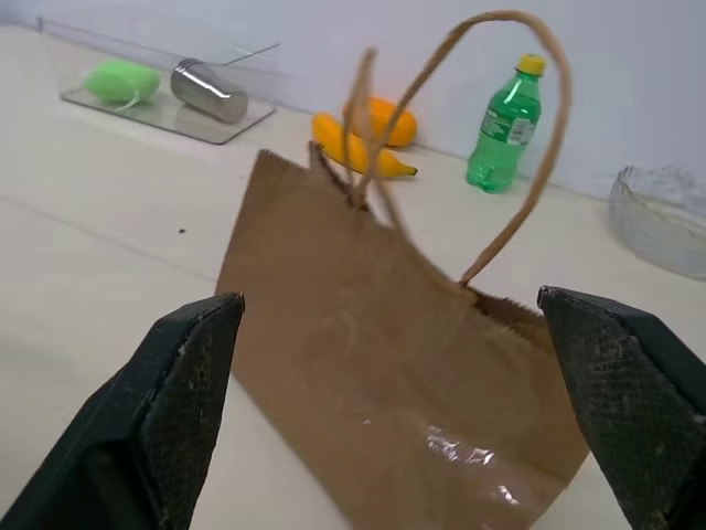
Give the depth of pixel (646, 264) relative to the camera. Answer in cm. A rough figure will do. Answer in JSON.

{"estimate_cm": 49}

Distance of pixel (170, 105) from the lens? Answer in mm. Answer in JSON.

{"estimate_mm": 602}

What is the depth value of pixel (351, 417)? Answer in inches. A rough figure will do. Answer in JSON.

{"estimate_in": 9}

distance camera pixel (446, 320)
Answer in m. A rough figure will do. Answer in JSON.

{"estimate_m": 0.19}

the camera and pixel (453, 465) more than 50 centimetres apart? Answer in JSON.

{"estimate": false}

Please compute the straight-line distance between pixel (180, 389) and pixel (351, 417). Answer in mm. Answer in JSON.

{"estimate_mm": 166}

